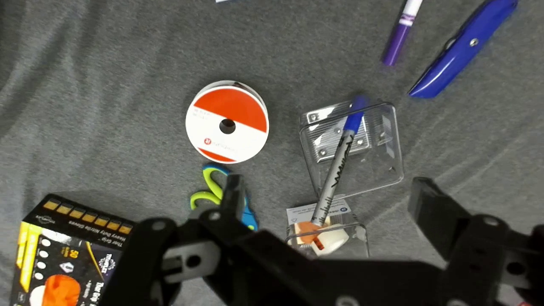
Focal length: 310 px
farther target (the blue cap near column 355, row 118, pixel column 488, row 207): Pixel column 488, row 207.
depth at the red-and-white ribbon spool near column 227, row 123: 373 mm.
range delta pixel column 220, row 137 minus pixel column 426, row 216: 234 mm.
sensor-to-pixel column 310, row 118 distance: 398 mm.
